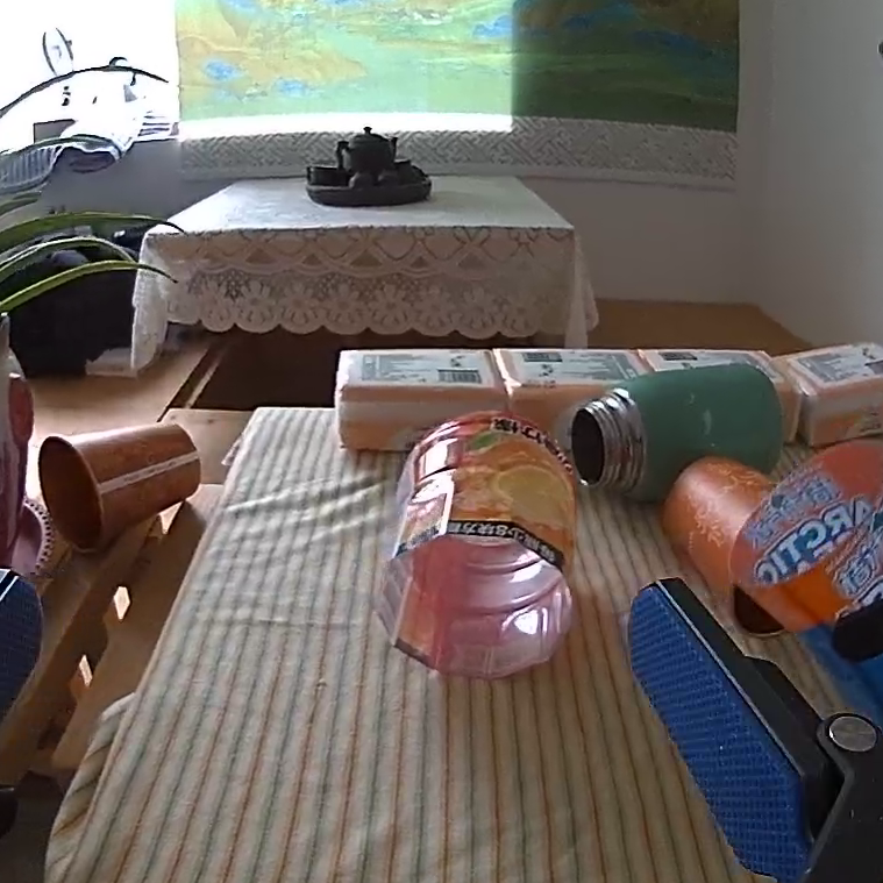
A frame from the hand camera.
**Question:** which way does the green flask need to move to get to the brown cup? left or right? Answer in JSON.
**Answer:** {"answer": "left"}

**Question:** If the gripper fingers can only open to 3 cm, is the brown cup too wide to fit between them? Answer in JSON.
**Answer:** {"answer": true}

